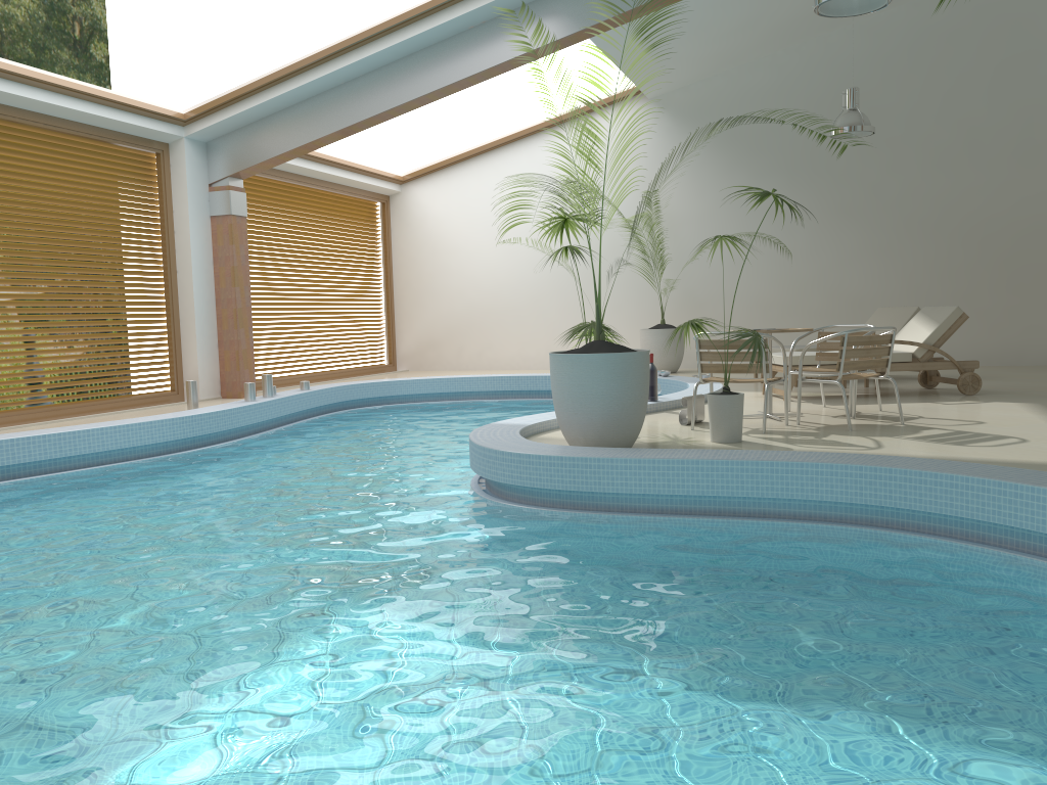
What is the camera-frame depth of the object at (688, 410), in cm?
719.8
